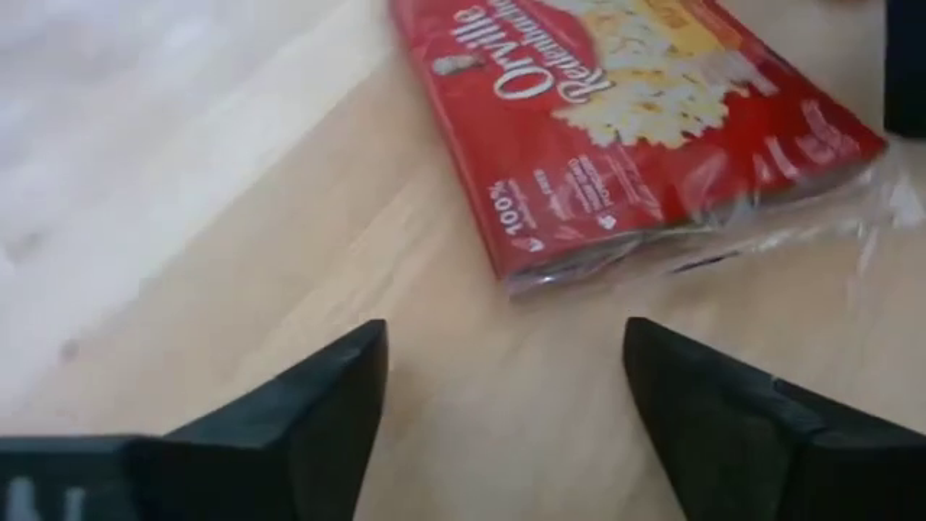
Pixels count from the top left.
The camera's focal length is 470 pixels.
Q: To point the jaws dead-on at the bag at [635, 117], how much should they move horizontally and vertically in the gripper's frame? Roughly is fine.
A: 0.04 m to the right and 0.05 m up
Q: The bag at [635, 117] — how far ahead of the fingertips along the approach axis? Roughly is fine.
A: 0.04 m
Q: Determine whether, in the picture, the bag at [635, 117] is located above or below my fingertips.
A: above
